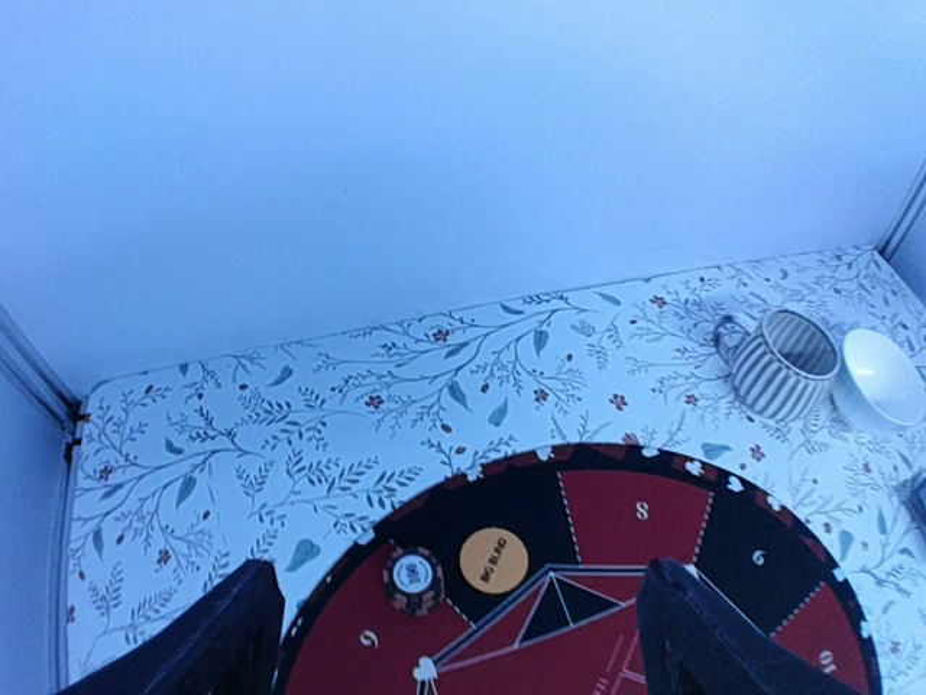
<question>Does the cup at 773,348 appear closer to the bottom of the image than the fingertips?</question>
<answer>No.</answer>
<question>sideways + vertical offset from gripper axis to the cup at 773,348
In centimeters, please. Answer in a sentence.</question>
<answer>Move the gripper 26.5 cm right and 7.3 cm down.</answer>
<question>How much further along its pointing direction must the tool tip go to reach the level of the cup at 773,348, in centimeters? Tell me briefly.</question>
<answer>26.1 cm or so.</answer>
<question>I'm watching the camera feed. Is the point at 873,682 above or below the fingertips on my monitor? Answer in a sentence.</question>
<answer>The point at 873,682 appears below the fingertips in the photo.</answer>
